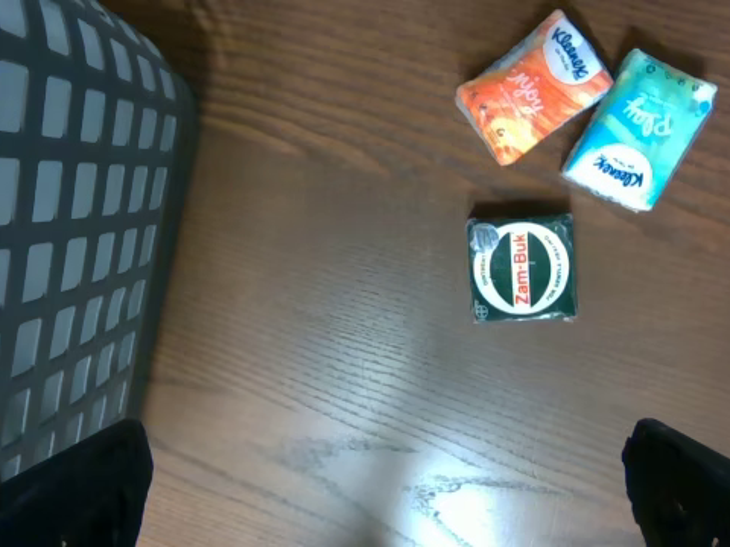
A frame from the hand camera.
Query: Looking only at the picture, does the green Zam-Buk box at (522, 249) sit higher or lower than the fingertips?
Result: Higher
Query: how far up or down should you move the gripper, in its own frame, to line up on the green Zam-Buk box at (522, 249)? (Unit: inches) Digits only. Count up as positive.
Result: -1.7
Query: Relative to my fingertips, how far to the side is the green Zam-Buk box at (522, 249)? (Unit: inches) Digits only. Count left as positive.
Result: -3.3
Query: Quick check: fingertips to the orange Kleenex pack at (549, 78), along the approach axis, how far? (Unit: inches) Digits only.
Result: 8.6
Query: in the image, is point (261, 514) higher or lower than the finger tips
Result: Lower
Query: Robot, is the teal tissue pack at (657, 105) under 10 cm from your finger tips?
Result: No
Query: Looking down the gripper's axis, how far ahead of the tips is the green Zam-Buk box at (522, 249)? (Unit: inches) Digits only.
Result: 7.8
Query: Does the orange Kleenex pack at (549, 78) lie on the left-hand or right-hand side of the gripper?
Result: right
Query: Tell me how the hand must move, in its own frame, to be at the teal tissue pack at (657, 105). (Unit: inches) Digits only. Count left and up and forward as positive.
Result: (-5.8, 1.5, 8.1)
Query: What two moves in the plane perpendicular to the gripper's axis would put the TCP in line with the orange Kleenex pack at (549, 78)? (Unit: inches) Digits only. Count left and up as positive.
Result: (-3.6, 2.0)
